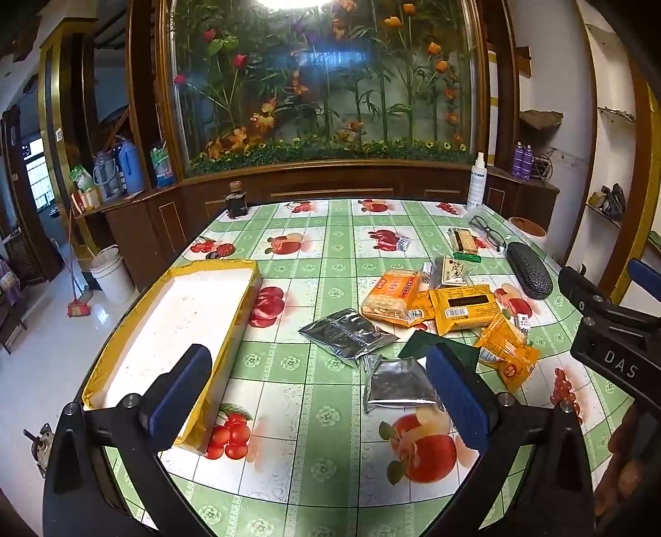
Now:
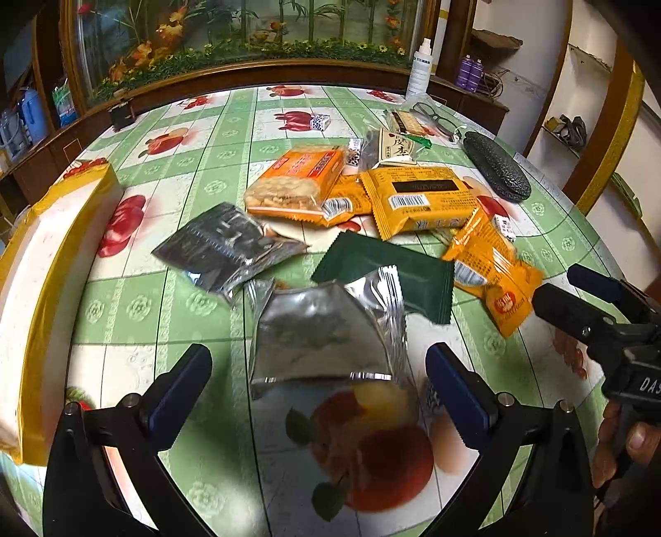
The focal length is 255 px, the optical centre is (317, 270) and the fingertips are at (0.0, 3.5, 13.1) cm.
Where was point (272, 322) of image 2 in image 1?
[380, 375]
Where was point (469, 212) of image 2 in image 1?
[492, 317]
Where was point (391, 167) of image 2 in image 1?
[448, 287]
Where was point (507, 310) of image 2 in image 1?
[511, 375]
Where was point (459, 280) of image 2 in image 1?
[482, 358]
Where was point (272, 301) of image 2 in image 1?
[380, 365]
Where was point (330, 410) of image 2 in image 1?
[402, 423]
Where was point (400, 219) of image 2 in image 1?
[449, 323]
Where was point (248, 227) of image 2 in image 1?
[366, 325]
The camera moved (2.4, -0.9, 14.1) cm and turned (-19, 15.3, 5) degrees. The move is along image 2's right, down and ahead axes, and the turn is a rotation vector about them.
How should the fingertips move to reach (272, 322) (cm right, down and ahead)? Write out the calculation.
In image 1: (380, 375)
Lens distortion: too large to triangulate
Depth ≈ 13.0 cm
Right of the camera = (x − centre x) × depth ÷ focal length = (272 − 317) × 13.0 ÷ 255 = -2.3 cm
Down from the camera = (y − centre y) × depth ÷ focal length = (322 − 270) × 13.0 ÷ 255 = 2.7 cm
Offset = (right, down, depth) − fingertips = (-2.3, 2.7, 13.0) − (0.0, 3.5, 13.1) = (-2.3, -0.8, -0.1) cm
Is that point where the fingertips would close? maybe
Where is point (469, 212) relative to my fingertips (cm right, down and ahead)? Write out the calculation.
In image 1: (492, 317)
Lens distortion: too large to triangulate
Depth ≈ 17.0 cm
Right of the camera ≈ 11.9 cm
Down from the camera ≈ -4.6 cm
Offset = (right, down, depth) − fingertips = (11.9, -4.6, 17.0) − (0.0, 3.5, 13.1) = (11.9, -8.1, 3.9) cm
Is that point where the fingertips would close? no
